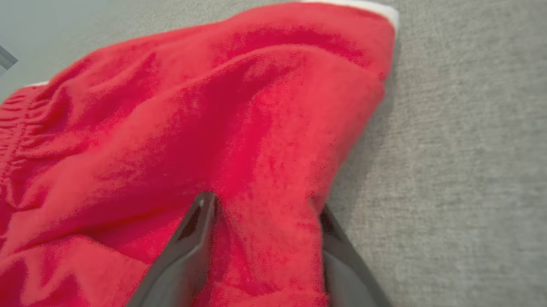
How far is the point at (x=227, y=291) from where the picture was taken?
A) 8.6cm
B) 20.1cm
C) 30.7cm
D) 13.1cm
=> A
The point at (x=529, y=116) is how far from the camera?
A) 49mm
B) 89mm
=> B
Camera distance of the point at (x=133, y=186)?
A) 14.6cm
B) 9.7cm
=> B
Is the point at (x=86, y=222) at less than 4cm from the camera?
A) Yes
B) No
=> B
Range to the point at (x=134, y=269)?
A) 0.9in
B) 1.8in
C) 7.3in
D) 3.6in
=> D
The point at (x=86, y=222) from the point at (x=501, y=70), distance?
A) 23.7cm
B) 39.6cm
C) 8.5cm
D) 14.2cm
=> D
